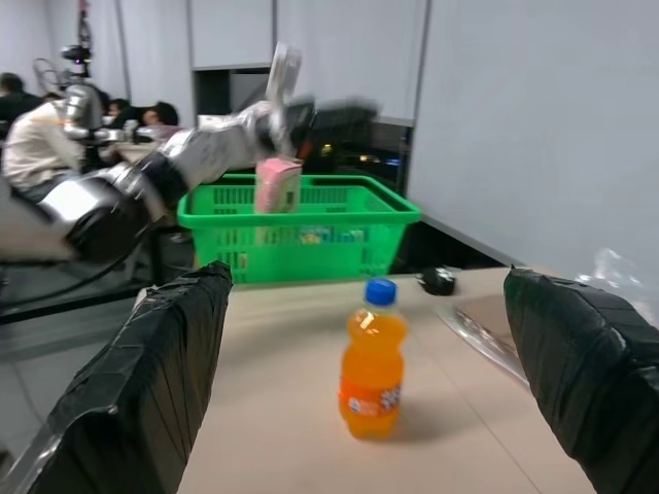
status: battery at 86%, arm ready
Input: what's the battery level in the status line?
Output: The battery is at 86%.
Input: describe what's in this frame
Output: A wrist or gripper camera view of a table with an orange drink bottle and a green plastic basket, with a robot arm holding a pink item at the basket and people in the background.
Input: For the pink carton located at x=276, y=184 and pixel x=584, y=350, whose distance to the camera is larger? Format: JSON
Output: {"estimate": "pink carton located at x=276, y=184"}
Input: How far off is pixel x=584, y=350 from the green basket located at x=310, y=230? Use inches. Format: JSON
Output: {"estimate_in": 25.0}
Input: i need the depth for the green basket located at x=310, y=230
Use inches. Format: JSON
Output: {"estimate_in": 27.5}
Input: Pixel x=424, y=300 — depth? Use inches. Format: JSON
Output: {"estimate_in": 26.2}
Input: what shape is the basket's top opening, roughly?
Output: roughly rectangular
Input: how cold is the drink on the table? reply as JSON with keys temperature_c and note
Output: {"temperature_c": null, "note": "can't tell temperature from a photo"}
